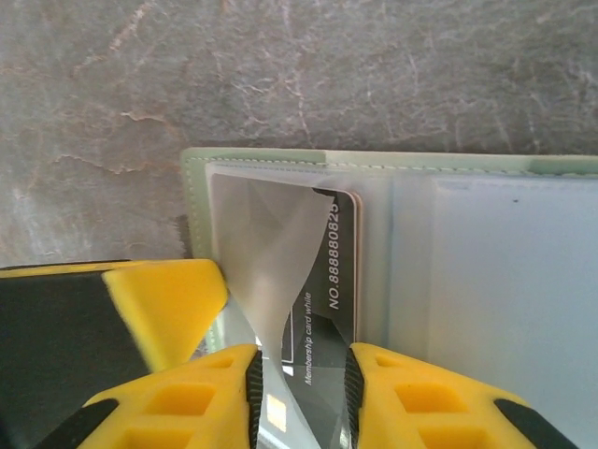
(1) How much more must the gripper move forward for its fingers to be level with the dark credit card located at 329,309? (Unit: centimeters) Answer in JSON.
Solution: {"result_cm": 1.4}
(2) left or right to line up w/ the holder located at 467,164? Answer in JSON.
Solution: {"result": "right"}
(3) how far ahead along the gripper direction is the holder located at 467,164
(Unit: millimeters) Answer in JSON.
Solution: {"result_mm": 8}
